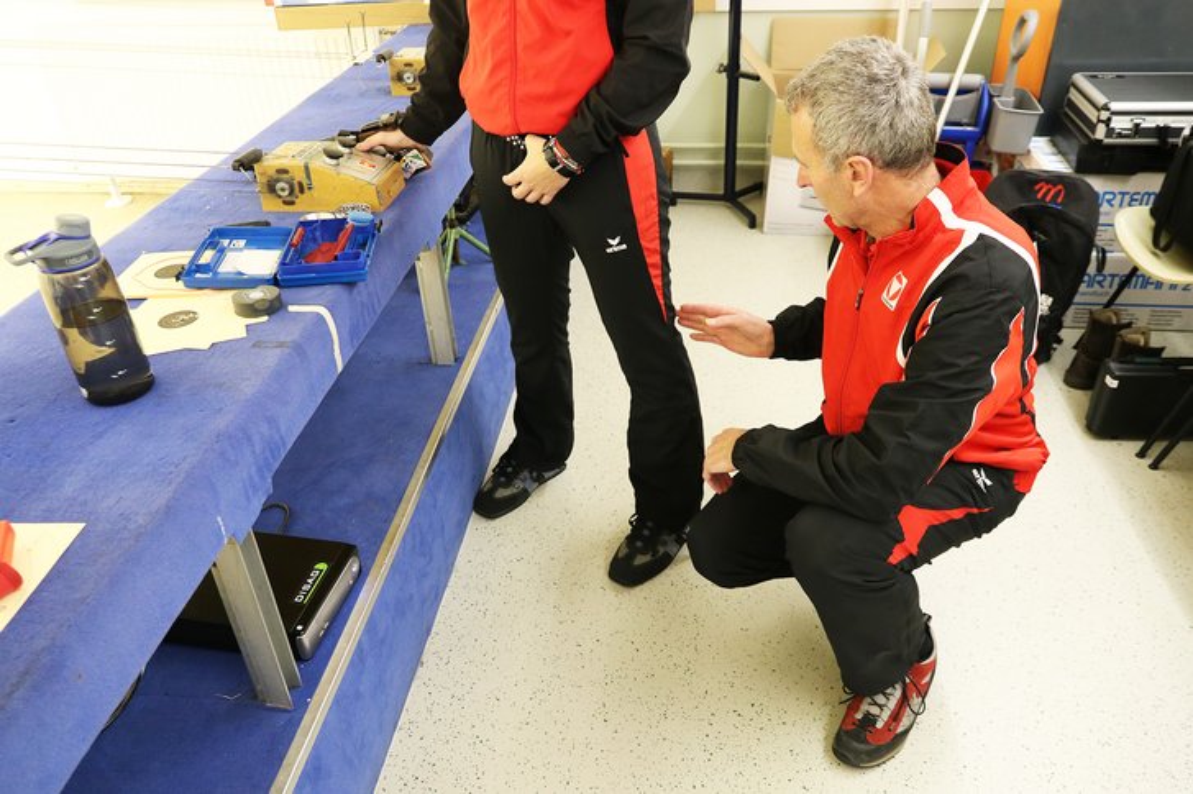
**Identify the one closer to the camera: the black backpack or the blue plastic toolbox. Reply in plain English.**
The black backpack and the blue plastic toolbox differ in depth, and the closer of them is the blue plastic toolbox.

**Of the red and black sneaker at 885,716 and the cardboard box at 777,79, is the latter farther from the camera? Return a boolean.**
True

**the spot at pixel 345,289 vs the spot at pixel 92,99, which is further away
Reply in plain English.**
For the spot at pixel 345,289 versus the spot at pixel 92,99, the deeper object is the spot at pixel 92,99.

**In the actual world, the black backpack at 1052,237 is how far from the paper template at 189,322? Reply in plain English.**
The distance separating the black backpack at 1052,237 and the paper template at 189,322 is roughly 187 centimetres.

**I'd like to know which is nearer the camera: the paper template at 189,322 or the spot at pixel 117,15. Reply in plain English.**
Between the paper template at 189,322 and the spot at pixel 117,15, the lens is nearest to the paper template at 189,322.

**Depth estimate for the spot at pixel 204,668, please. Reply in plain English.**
The spot at pixel 204,668 has a depth from the camera of 201 centimetres.

